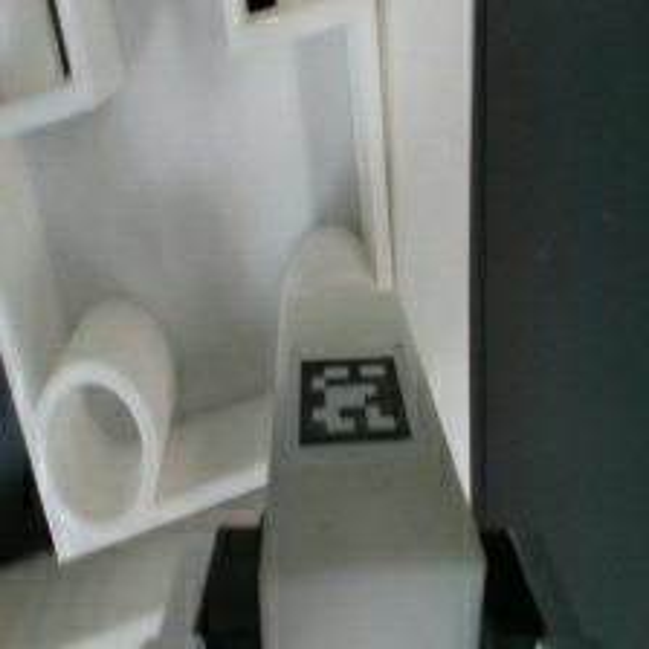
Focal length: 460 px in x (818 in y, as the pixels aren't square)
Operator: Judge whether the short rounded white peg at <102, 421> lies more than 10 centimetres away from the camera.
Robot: Yes
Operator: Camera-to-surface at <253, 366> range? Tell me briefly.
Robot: Somewhere near 15.5 centimetres.
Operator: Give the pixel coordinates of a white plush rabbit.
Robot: I can't find the white plush rabbit in this picture.
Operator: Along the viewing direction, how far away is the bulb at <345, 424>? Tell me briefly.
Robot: I can't tell, because I don't see any bulb.
